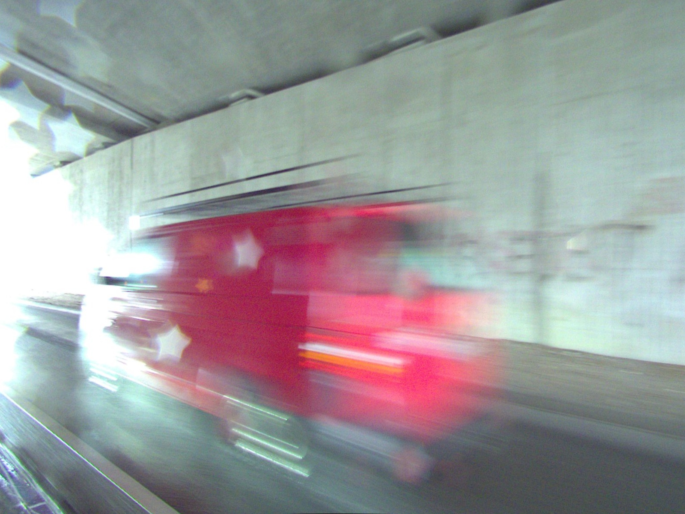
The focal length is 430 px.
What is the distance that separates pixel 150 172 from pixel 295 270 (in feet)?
46.4

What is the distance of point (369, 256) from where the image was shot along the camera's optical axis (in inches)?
97.3

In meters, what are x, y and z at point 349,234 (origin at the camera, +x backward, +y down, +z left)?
(-2.60, -0.13, -0.05)

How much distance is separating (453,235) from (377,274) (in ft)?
1.53

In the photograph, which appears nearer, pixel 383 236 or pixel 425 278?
pixel 425 278

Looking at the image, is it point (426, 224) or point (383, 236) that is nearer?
point (426, 224)

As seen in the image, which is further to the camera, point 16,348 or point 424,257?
point 16,348

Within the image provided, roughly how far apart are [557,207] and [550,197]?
0.18 metres

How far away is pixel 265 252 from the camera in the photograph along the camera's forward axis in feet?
10.2

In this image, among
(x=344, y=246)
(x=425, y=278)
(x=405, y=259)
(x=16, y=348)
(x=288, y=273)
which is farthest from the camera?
(x=16, y=348)

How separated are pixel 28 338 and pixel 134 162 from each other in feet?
29.2

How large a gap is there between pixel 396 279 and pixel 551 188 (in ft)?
16.9

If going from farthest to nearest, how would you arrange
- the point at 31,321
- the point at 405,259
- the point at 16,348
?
the point at 31,321, the point at 16,348, the point at 405,259

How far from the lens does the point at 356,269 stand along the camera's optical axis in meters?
2.49

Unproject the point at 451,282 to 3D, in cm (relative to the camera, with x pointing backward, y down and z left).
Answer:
(-206, 12, -53)

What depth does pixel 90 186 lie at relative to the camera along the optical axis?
18.9 meters

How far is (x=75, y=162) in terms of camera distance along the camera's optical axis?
2205cm

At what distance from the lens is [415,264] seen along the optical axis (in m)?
2.27

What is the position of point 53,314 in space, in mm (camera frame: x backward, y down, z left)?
(-13046, 1718, 8814)

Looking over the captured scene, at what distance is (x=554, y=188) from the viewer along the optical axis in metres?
6.40

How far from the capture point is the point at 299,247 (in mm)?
2868

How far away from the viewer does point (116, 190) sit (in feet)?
55.9

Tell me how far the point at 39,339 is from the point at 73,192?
14.4 m
